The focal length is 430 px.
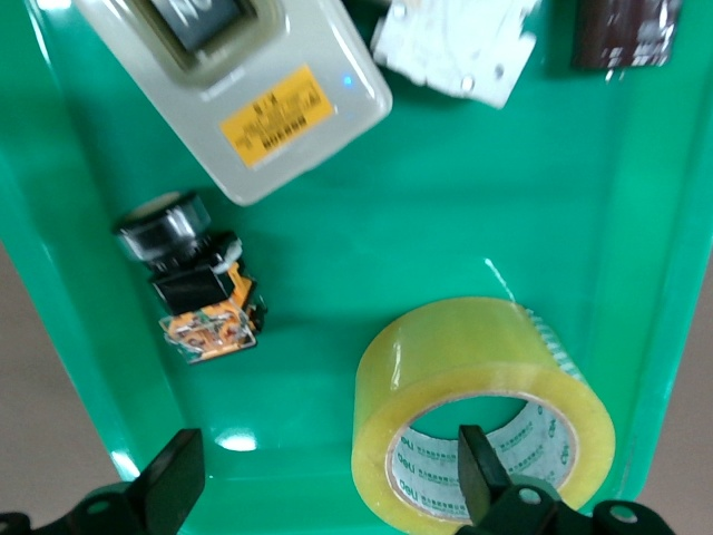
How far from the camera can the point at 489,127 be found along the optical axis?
0.167 m

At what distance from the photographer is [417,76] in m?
0.128

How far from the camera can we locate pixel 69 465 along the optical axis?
252 mm

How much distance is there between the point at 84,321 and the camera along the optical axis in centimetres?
17.6

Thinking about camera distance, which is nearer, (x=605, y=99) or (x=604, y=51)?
(x=604, y=51)

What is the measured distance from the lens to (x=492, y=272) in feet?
0.643

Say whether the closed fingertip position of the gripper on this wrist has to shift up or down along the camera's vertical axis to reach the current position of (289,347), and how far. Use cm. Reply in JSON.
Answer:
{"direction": "up", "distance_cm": 2.5}

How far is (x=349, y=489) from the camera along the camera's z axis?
0.247m

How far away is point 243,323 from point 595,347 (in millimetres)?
168

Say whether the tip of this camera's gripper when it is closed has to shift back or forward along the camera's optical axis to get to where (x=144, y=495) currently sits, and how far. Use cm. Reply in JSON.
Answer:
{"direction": "back", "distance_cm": 5.1}

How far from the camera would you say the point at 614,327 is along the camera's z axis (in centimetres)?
19.8

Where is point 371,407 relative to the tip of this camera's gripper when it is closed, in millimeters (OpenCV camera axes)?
(15, -7, 14)

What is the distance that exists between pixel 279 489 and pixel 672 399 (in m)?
0.225

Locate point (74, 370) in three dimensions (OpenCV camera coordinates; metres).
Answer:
(-0.123, 0.042, 0.184)

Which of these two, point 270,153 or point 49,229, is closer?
point 270,153

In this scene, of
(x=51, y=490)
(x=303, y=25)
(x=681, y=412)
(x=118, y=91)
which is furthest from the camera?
(x=51, y=490)

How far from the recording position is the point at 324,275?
19.6 centimetres

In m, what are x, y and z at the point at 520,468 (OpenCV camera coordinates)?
(0.080, 0.098, 0.214)

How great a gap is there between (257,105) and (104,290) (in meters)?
0.118

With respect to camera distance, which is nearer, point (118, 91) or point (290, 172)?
point (290, 172)

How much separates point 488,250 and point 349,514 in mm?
166

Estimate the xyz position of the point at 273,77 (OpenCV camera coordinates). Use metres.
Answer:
(-0.023, -0.052, 0.114)

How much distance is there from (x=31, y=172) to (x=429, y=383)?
0.165m

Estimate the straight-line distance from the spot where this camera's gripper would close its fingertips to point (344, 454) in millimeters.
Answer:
93

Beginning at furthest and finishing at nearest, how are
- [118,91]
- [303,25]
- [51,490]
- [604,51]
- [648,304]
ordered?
1. [51,490]
2. [648,304]
3. [118,91]
4. [604,51]
5. [303,25]

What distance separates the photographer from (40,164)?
156mm

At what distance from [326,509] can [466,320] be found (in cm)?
14.2
